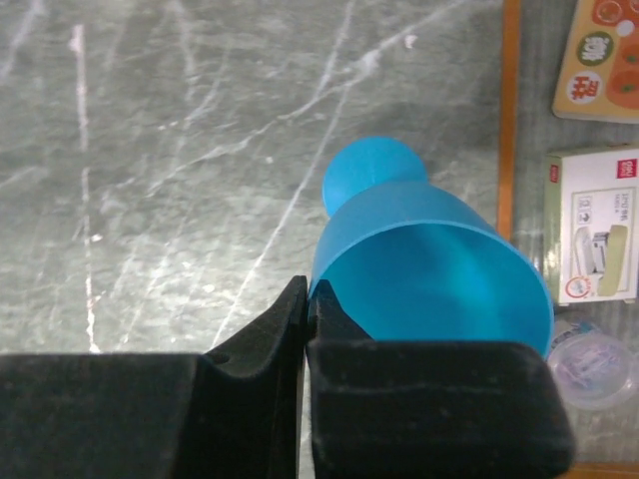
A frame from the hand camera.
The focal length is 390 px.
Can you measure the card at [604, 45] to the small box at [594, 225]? 12.4 centimeters
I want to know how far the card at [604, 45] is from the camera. 26.7 centimeters
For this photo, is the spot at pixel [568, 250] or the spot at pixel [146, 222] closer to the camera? the spot at pixel [568, 250]
